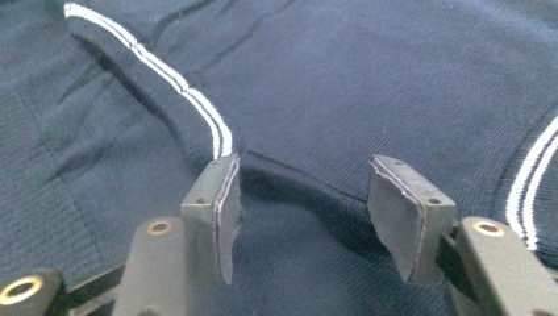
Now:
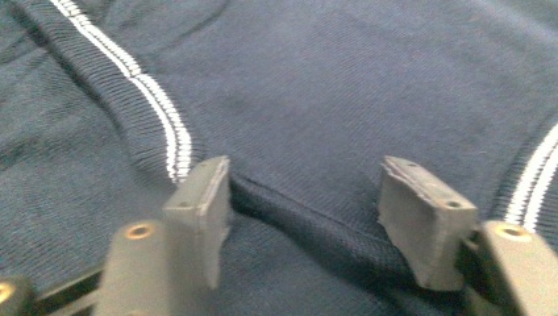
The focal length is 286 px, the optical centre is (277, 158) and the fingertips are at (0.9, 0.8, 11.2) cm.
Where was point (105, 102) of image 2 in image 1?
[163, 112]
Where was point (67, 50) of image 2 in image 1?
[132, 74]
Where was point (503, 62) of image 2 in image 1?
[508, 62]
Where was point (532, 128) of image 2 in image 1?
[535, 119]
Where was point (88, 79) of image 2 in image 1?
[149, 96]
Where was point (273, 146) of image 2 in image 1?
[302, 139]
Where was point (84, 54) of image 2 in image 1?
[145, 76]
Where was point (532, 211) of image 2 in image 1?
[532, 189]
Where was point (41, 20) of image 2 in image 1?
[111, 52]
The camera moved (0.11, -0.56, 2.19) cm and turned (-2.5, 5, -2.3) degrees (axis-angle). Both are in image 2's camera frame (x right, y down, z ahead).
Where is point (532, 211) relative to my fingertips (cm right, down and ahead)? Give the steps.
Same point in image 1: (532, 189)
Lens distortion: small
Without the rotation = (532, 189) rotated by (2.5, -5, 2.3) degrees = (488, 184)
Disparity in x = 488 - 532 = -44 px
Pixels from centre = 488 - 277 = 211 px
Depth = (focal length * move right - pixels from centre * move ahead) / disparity = (286 * 0.11 - 211 * 2.19) / (-44) = (31.46 - 462.09) / (-44) = -430.63 / (-44) = 9.8 cm
Right of the camera = (x - centre x) * depth / focal length = (532 - 277) * 9.8 / 286 = 8.7 cm
Down from the camera = (y - centre y) * depth / focal length = (211 - 158) * 9.8 / 286 = 1.8 cm
Offset = (right, down, depth) - fingertips = (8.7, 1.8, 9.8) - (0.9, 0.8, 11.2) = (7.8, 1.0, -1.4) cm
If I closed now, would that point be between the fingertips? no
